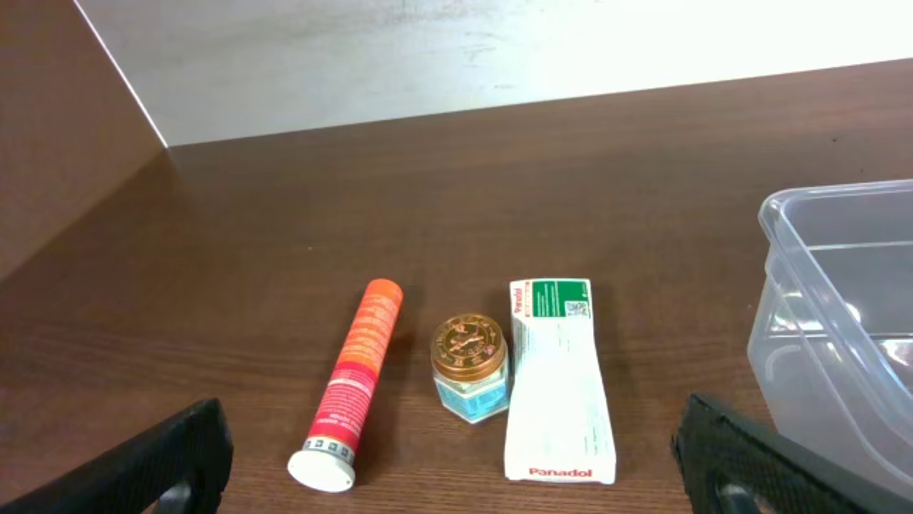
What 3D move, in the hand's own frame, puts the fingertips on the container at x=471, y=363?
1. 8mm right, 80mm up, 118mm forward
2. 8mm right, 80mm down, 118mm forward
2
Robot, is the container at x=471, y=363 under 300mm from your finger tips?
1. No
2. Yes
2
